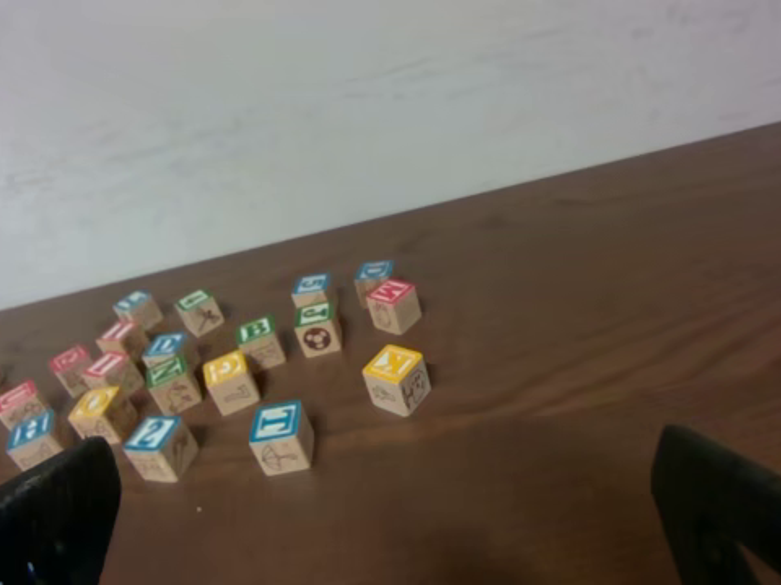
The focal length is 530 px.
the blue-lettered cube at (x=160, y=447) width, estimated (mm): 41
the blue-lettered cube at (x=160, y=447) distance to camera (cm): 32.6
